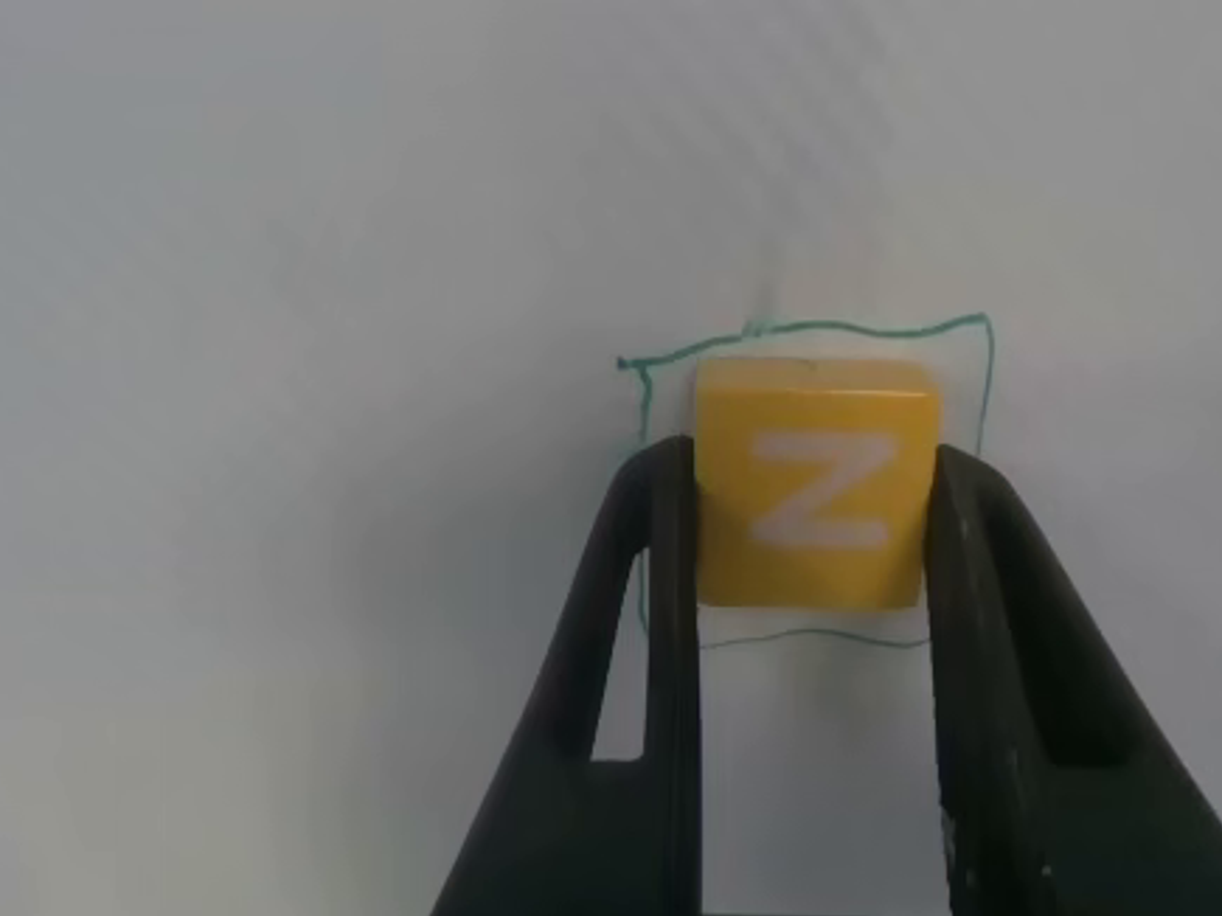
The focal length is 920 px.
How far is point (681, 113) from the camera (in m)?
0.111
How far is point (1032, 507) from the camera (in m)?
0.136
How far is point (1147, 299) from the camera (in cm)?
12.5
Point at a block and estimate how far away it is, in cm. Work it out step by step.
Position in the image: (813, 425)
Edge pixels: (813, 605), (818, 361)
Span in the image = √((818 - 813)² + (605 - 361)²) = 244 px
Real span ≈ 3.1 cm
Distance = focal length × real span / span in the image = 920 × 3.1 / 244 = 11.7 cm
